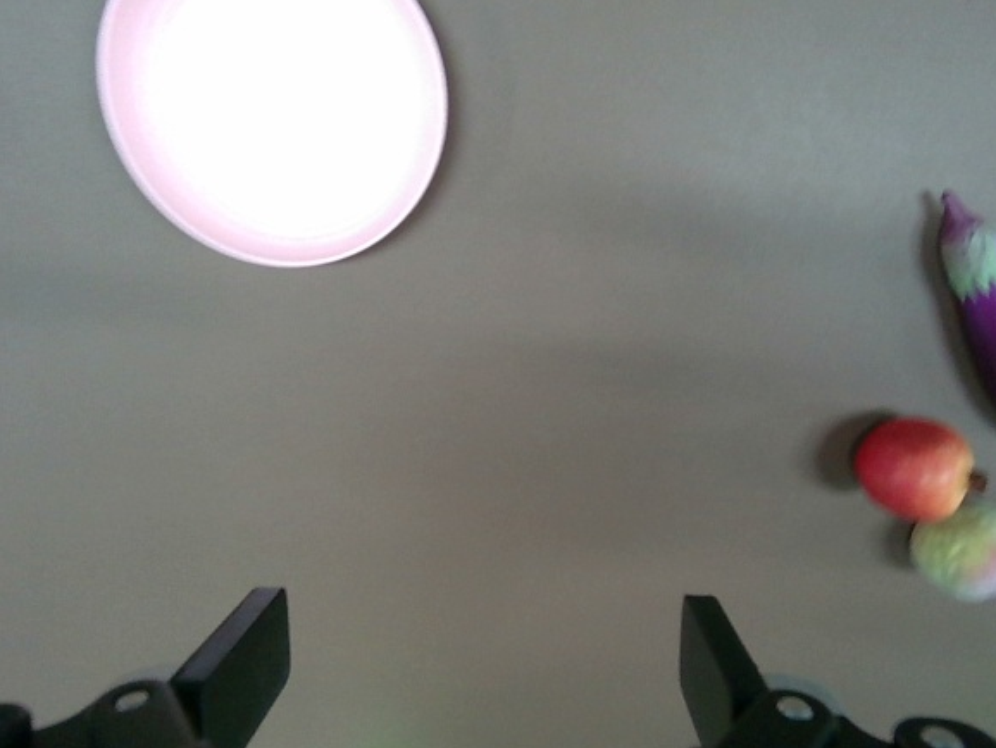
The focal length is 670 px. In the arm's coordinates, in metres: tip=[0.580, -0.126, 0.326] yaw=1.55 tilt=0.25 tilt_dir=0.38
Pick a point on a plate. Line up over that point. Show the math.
Plate: pixel (271, 88)
Where the gripper would land: (465, 323)
Offset right in the picture ≈ -0.111 m
Offset up in the picture ≈ 0.156 m
Picture right, in the arm's axes = (cos(yaw), sin(yaw)) = (cos(1.55), sin(1.55)) = (0.021, 1.000)
Picture up, in the arm's axes = (-sin(yaw), cos(yaw)) = (-1.000, 0.021)
Move = offset right × picture right + offset up × picture up = -0.111 × (0.021, 1.000) + 0.156 × (-1.000, 0.021) = (-0.158, -0.108) m
Target = tip + move = (0.580, -0.126) + (-0.158, -0.108) = (0.422, -0.234) m
Length of the move = √((-0.158)² + (-0.108)²) = 0.191 m
Lined up before the move (within 0.02 m)? 0.191 ≥ 0.02, so no
